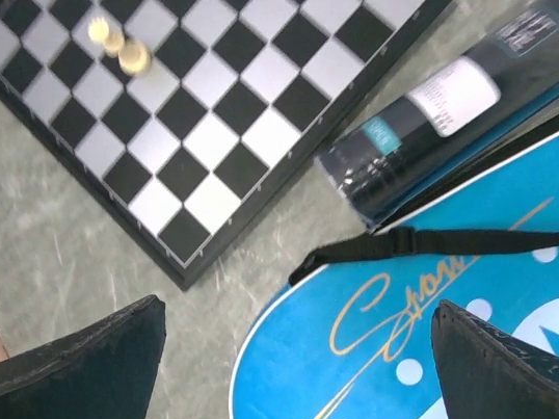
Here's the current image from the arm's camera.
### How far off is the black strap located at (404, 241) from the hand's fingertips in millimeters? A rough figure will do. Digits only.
193

